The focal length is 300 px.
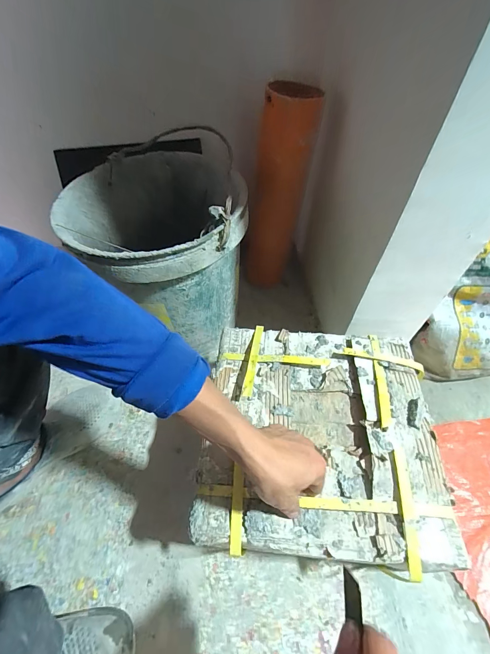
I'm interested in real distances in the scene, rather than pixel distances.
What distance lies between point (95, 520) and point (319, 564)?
0.360 meters

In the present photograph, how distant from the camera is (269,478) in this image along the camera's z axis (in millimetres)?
278

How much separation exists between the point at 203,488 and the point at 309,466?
0.149m

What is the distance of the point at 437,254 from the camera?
429mm

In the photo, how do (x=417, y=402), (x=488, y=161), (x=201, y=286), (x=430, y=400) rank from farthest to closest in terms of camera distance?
(x=430, y=400)
(x=201, y=286)
(x=417, y=402)
(x=488, y=161)

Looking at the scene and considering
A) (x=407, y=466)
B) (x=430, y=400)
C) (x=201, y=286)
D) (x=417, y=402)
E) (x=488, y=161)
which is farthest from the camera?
(x=430, y=400)

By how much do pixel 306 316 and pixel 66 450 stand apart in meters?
0.569

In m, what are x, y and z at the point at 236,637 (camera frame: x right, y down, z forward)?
(-0.012, 0.417, 0.402)

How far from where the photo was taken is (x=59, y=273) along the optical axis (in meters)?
0.211

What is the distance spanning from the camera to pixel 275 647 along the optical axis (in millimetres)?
395

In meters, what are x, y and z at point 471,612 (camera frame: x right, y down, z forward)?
(0.348, 0.439, 0.460)

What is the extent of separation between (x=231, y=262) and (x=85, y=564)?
52.5cm

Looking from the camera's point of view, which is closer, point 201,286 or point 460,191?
point 460,191

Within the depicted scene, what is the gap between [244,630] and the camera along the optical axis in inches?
15.95

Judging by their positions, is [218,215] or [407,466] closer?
[407,466]

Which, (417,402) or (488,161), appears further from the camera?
(417,402)

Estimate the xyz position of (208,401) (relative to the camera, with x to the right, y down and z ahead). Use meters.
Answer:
(-0.032, 0.065, 0.261)

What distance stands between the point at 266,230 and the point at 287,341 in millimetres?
402

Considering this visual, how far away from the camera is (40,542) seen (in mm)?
469

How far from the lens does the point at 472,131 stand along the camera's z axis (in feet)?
0.974

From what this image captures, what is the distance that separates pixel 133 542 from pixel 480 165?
2.257ft

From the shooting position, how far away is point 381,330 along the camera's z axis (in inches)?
22.53

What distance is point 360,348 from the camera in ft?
1.578
